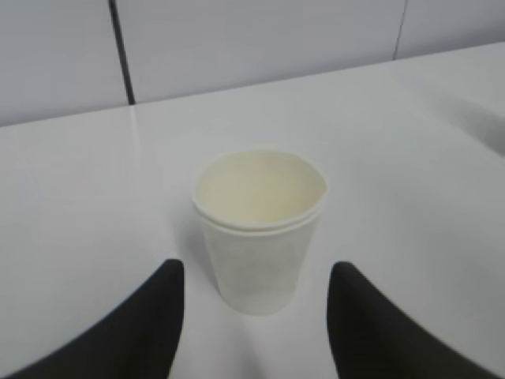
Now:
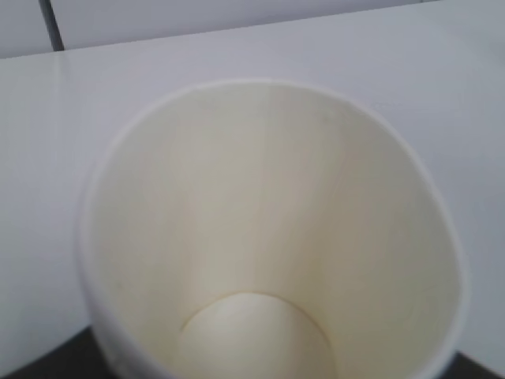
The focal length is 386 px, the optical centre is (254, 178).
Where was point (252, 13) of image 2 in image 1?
[246, 72]
